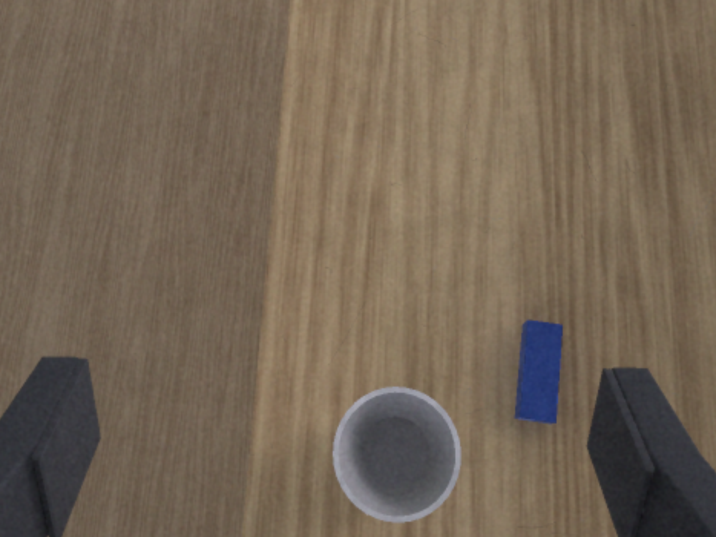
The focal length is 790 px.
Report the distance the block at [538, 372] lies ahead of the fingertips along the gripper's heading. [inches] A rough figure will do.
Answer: 10 inches
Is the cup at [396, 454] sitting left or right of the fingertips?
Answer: Right
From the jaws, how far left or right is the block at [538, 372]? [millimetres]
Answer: 118 millimetres right
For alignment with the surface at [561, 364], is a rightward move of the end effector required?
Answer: Yes
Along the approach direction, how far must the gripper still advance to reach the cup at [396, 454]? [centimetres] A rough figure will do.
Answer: 24 centimetres
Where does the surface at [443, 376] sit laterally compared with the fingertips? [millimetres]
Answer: 60 millimetres right
